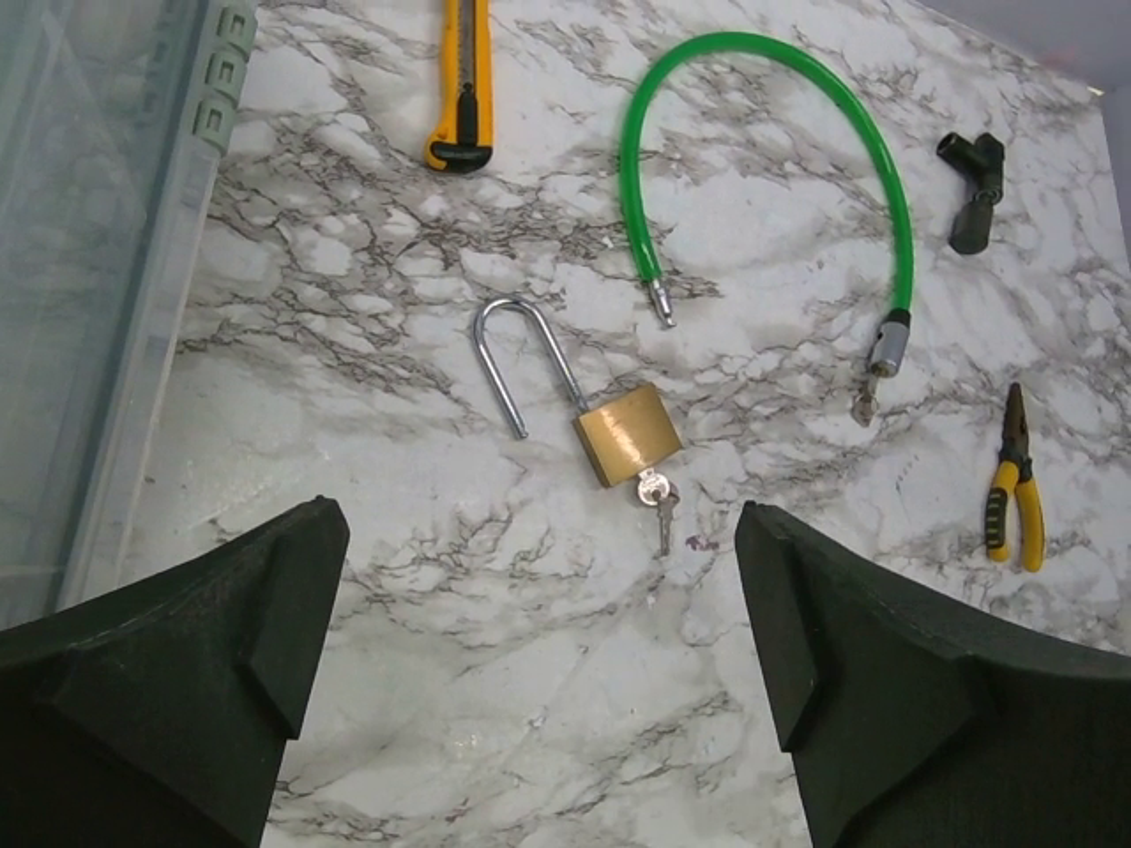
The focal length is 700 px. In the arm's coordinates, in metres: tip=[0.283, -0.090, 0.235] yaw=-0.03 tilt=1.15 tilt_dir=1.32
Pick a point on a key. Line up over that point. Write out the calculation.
Key: pixel (658, 502)
Where the gripper would land: (361, 562)
Offset right in the image ≈ 0.174 m
Offset up in the image ≈ 0.039 m
Image right, in the arm's axes = (cos(yaw), sin(yaw)) = (cos(-0.03), sin(-0.03)) = (1.000, -0.030)
Image up, in the arm's axes = (-sin(yaw), cos(yaw)) = (0.030, 1.000)
Move = offset right * image right + offset up * image up = 0.174 * (1.000, -0.030) + 0.039 * (0.030, 1.000) = (0.175, 0.034) m
Target = tip + move = (0.283, -0.090) + (0.175, 0.034) = (0.458, -0.056) m
Distance to move = sqrt(0.175^2 + 0.034^2) = 0.178 m
Lined up to begin with (within 0.02 m)? 0.178 >= 0.02, so no
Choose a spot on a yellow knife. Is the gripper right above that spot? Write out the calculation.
Yellow knife: pixel (462, 87)
Where the gripper would land: (361, 562)
Offset right in the image ≈ 0.035 m
Offset up in the image ≈ 0.268 m
Image right, in the arm's axes = (cos(yaw), sin(yaw)) = (cos(-0.03), sin(-0.03)) = (1.000, -0.030)
Image up, in the arm's axes = (-sin(yaw), cos(yaw)) = (0.030, 1.000)
Move = offset right * image right + offset up * image up = 0.035 * (1.000, -0.030) + 0.268 * (0.030, 1.000) = (0.043, 0.267) m
Target = tip + move = (0.283, -0.090) + (0.043, 0.267) = (0.326, 0.177) m
Distance to move = sqrt(0.043^2 + 0.267^2) = 0.270 m
Lined up (within 0.02 m)? 0.270 >= 0.02, so no
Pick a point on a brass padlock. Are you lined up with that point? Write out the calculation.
Brass padlock: pixel (628, 433)
Where the gripper would land: (361, 562)
Offset right in the image ≈ 0.144 m
Offset up in the image ≈ 0.075 m
Image right, in the arm's axes = (cos(yaw), sin(yaw)) = (cos(-0.03), sin(-0.03)) = (1.000, -0.030)
Image up, in the arm's axes = (-sin(yaw), cos(yaw)) = (0.030, 1.000)
Move = offset right * image right + offset up * image up = 0.144 * (1.000, -0.030) + 0.075 * (0.030, 1.000) = (0.146, 0.071) m
Target = tip + move = (0.283, -0.090) + (0.146, 0.071) = (0.429, -0.019) m
Distance to move = sqrt(0.146^2 + 0.071^2) = 0.162 m
Lined up (within 0.02 m)? 0.162 >= 0.02, so no
